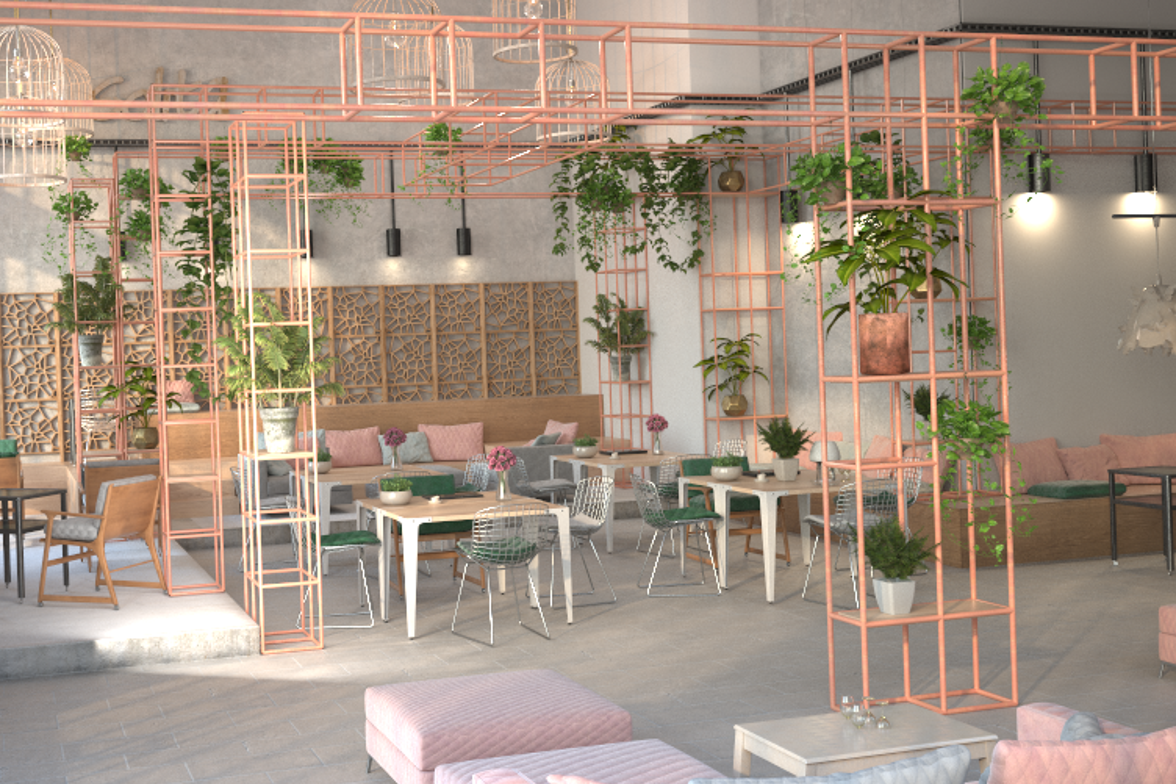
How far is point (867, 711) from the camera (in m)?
5.401
